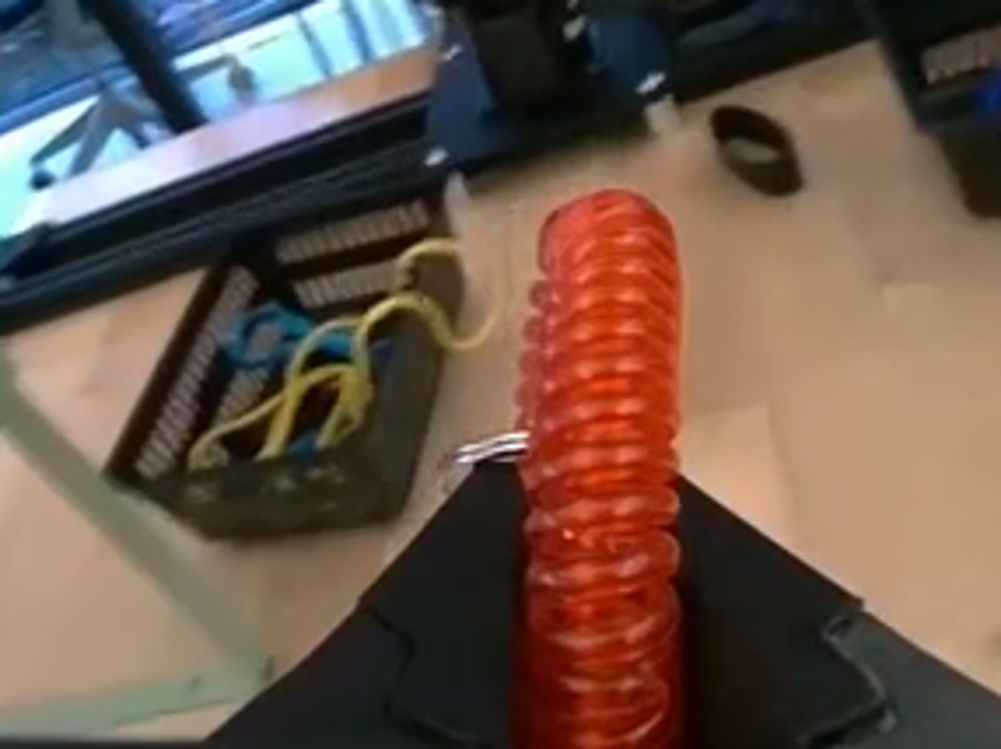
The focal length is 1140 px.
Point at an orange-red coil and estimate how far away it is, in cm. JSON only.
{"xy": [596, 715], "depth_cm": 7.8}
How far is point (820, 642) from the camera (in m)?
0.07
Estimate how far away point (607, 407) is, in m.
0.09
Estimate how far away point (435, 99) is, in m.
0.59
